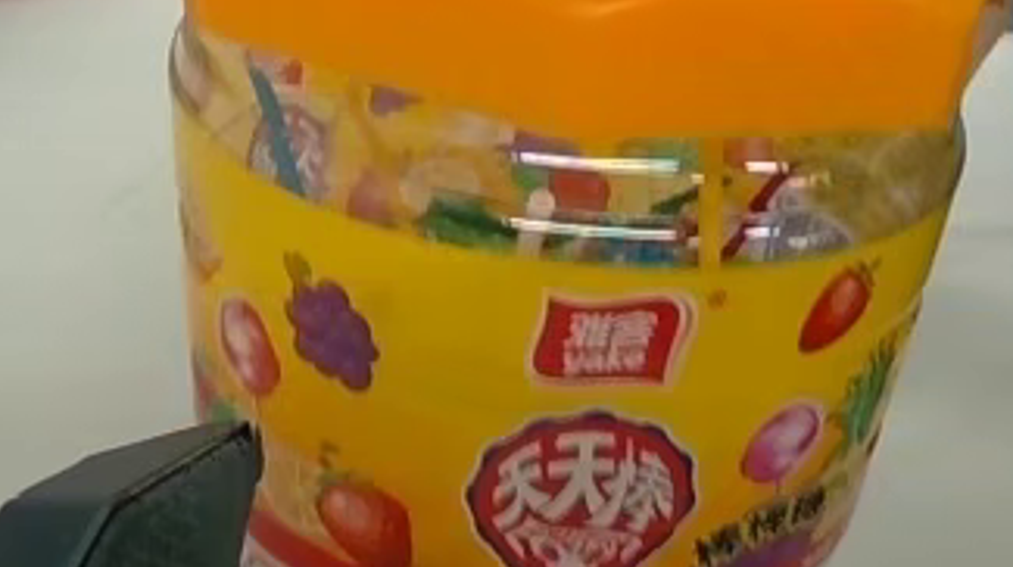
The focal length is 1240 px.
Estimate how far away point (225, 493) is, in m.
0.096
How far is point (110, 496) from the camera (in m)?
0.076
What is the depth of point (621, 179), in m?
0.147
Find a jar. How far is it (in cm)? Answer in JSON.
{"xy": [571, 260], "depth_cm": 14.8}
